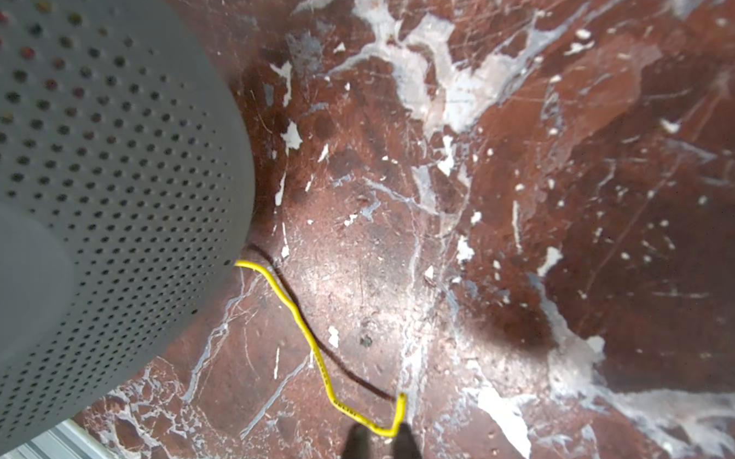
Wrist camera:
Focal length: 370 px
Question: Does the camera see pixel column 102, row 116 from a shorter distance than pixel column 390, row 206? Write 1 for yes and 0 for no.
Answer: 1

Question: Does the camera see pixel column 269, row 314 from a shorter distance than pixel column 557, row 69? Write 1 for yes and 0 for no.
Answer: 0

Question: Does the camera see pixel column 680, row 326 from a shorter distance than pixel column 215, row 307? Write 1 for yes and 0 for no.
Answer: 1

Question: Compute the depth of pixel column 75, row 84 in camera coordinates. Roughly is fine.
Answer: 3 inches, roughly.

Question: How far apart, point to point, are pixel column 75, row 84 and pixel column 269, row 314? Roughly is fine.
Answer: Somewhere around 5 inches.

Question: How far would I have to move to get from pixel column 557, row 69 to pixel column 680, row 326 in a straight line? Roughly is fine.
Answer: ~3 inches

